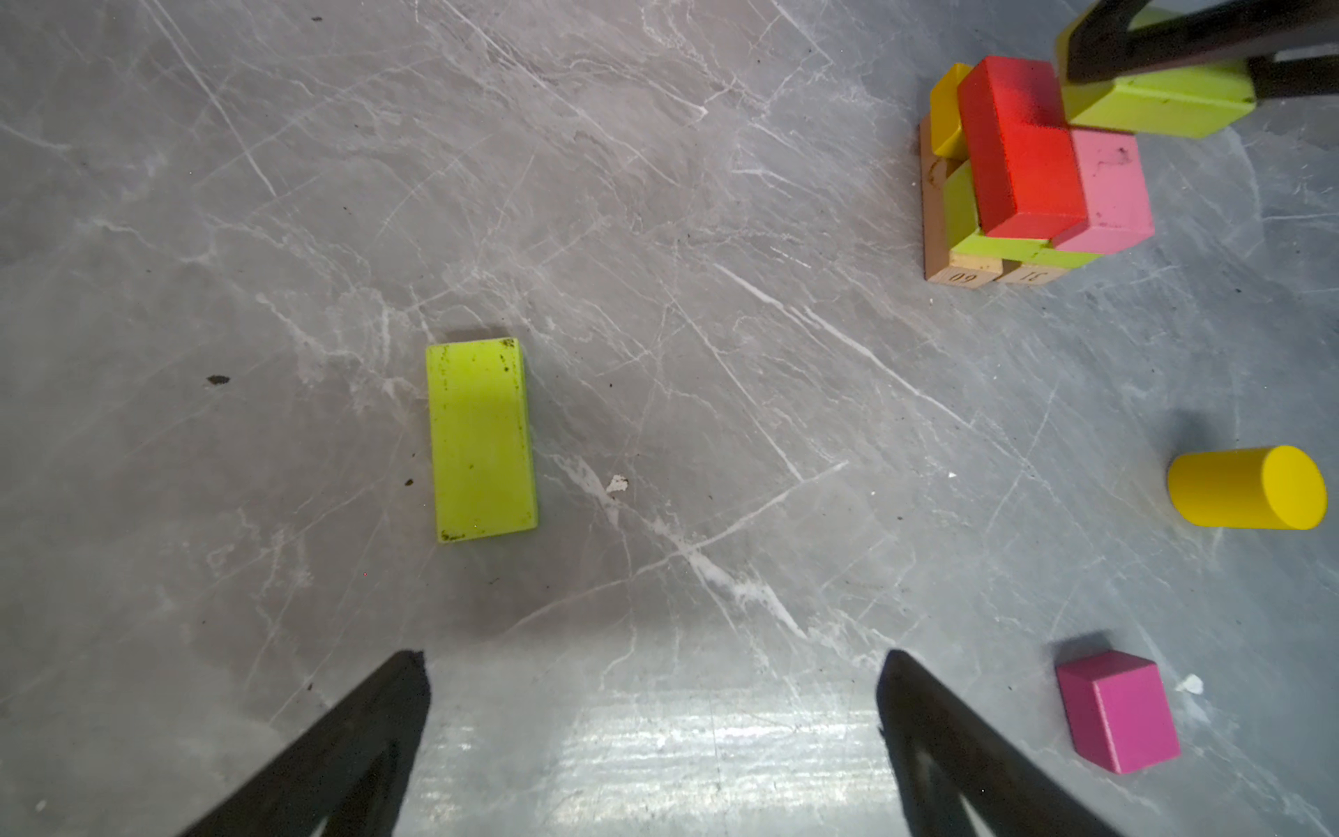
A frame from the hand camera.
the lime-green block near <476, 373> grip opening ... 3.0 centimeters
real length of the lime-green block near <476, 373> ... 5.9 centimeters
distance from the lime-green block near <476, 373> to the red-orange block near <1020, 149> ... 20.4 centimeters
